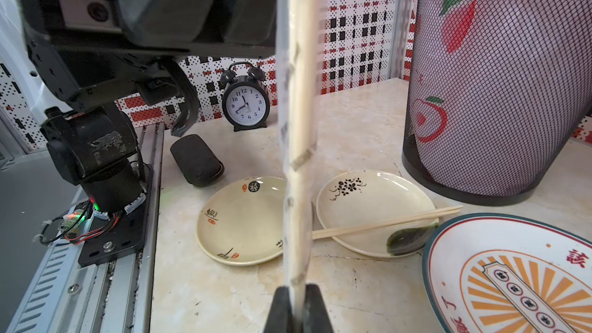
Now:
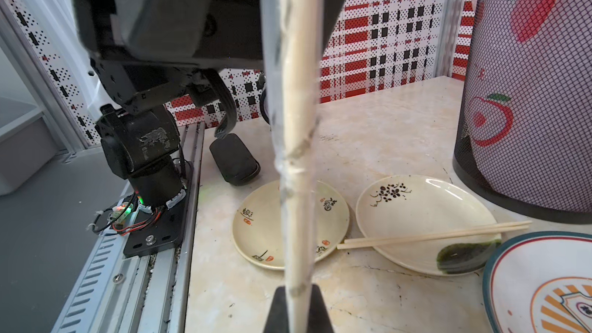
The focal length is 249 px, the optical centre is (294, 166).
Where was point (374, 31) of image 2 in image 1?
[333, 34]
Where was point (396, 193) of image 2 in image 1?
[352, 187]
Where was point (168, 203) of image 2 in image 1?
[127, 208]
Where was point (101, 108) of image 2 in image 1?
[47, 111]
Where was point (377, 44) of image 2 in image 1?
[335, 46]
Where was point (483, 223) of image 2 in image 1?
[425, 209]
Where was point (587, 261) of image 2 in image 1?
[503, 236]
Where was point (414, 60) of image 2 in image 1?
[370, 63]
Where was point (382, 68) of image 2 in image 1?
[341, 69]
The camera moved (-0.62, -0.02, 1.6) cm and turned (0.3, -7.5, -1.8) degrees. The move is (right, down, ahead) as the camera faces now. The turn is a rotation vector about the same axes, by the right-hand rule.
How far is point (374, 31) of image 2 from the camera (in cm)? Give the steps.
In image 1: (333, 34)
Lens distortion: small, but non-square pixels can throw off triangulation
Depth ≈ 68.6 cm
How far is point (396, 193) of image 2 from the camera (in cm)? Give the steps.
In image 1: (352, 187)
Lens distortion: small
Corrected for the turn = (352, 187) rotated by (-0.3, 7.5, 1.8) degrees = (387, 192)
Disparity in x = 387 − 396 = -9 px, too small to triangulate
Depth ≈ 35.3 cm
